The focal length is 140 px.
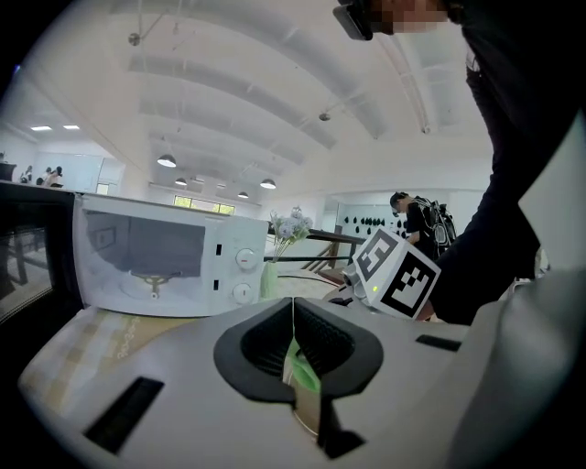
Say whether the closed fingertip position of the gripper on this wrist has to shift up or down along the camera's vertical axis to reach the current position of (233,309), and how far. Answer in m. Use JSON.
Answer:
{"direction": "down", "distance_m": 0.114}

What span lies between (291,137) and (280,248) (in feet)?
12.854

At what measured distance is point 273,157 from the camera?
13.799 feet

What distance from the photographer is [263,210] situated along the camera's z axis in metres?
6.192

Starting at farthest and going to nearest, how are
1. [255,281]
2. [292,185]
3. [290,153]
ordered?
[292,185] → [290,153] → [255,281]

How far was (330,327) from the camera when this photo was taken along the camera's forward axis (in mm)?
66

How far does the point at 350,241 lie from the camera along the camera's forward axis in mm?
1366

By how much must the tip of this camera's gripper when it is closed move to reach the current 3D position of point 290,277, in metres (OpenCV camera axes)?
(-0.007, 0.179, 0.601)

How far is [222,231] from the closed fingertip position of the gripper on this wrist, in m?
0.224

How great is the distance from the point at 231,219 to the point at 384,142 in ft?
12.375

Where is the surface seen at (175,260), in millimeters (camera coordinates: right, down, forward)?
(-232, 56, 231)

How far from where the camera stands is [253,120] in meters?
2.819

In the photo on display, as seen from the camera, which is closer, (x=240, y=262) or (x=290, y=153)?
(x=240, y=262)

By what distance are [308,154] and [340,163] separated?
1.133 m

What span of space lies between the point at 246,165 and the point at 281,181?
1473 mm

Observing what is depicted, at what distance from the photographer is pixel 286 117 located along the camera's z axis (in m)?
2.685

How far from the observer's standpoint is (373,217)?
4.097 meters

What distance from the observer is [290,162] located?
14.565 ft

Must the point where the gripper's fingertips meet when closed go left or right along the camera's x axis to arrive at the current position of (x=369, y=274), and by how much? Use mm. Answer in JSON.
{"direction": "right", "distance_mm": 76}

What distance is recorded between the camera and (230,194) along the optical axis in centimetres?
567.8

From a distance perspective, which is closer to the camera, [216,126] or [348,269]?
[348,269]

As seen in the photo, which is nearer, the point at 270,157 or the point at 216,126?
the point at 216,126

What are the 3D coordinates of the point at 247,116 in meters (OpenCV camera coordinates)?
(-1.027, -2.794, 2.698)

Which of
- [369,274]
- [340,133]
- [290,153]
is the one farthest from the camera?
[290,153]

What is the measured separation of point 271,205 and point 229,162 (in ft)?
7.786

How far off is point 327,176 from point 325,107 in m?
1.810

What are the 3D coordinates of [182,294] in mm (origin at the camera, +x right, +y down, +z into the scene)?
(-235, 135, 245)
